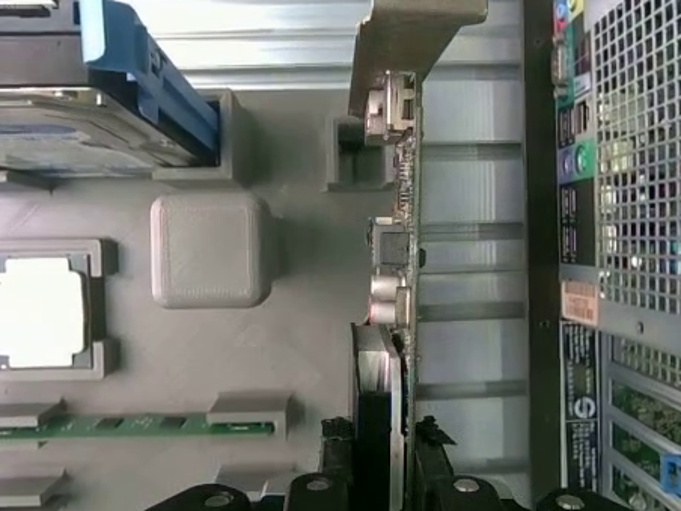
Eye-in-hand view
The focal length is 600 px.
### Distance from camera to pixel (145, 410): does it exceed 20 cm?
Yes.

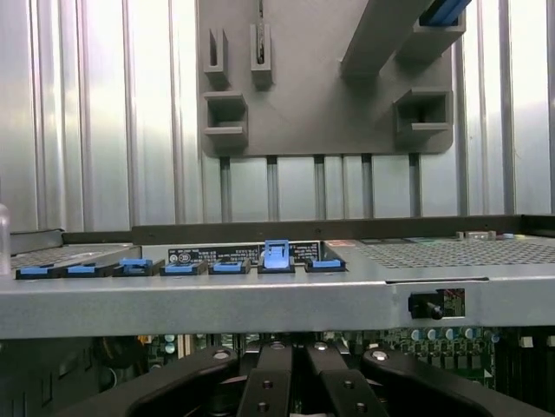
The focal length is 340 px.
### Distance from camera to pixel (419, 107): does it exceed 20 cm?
Yes.

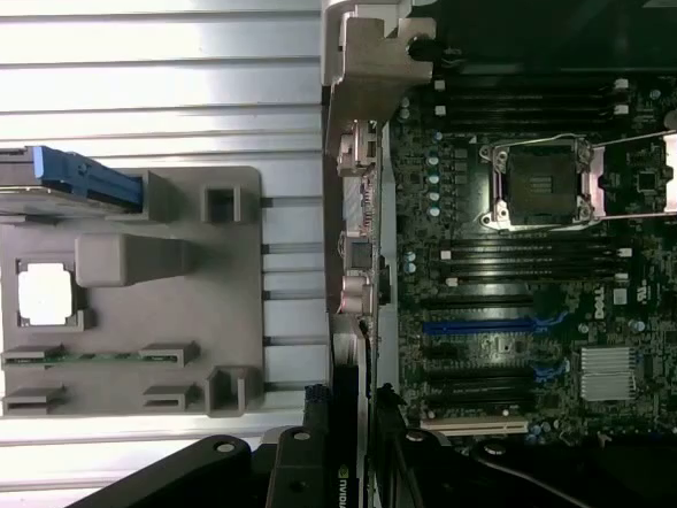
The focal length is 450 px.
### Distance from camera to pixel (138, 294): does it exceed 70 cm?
No.

